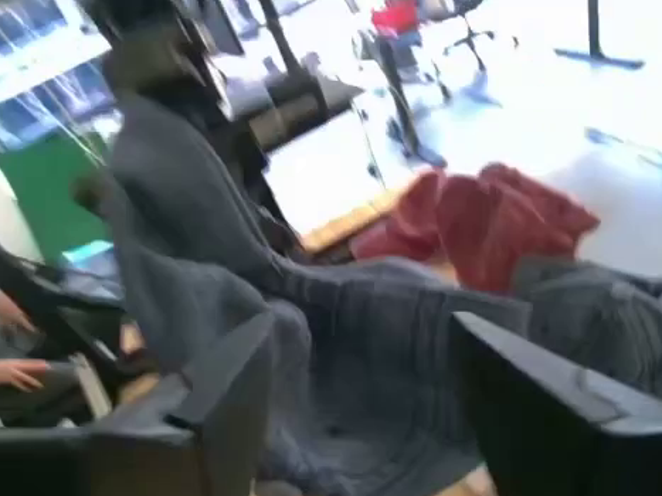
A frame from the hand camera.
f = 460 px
- How much farther from the camera is the spot at pixel column 289, row 95 than the spot at pixel column 132, row 58? [centimeters] A rough figure will do.
- 5 cm.
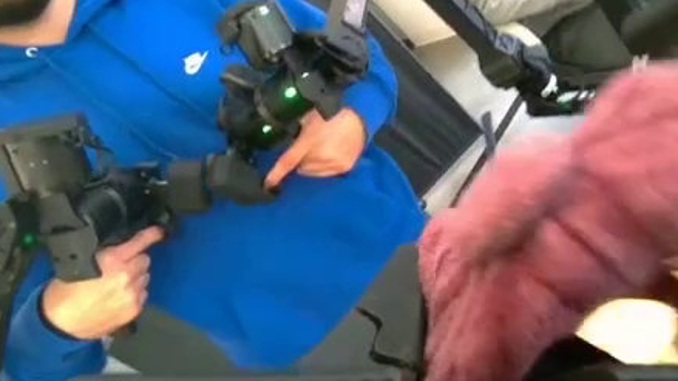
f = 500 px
- How much farther from the camera is the spot at pixel column 606, row 36 than the spot at pixel column 189, row 264? [centimeters] A rough figure will do.
- 56 cm.
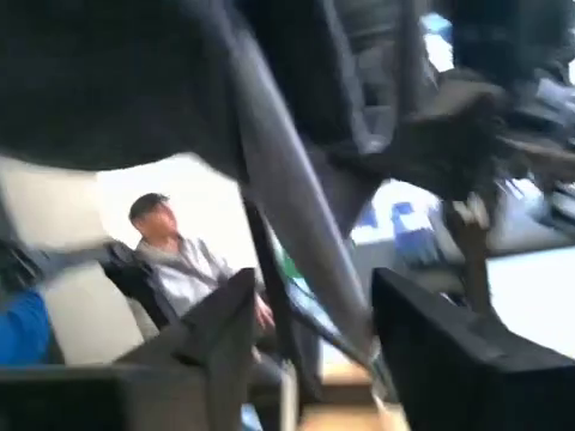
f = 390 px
- How much farther from the camera is the spot at pixel column 85, row 346 than the spot at pixel column 452, row 145? [centimeters] A rough figure will do.
- 294 cm.
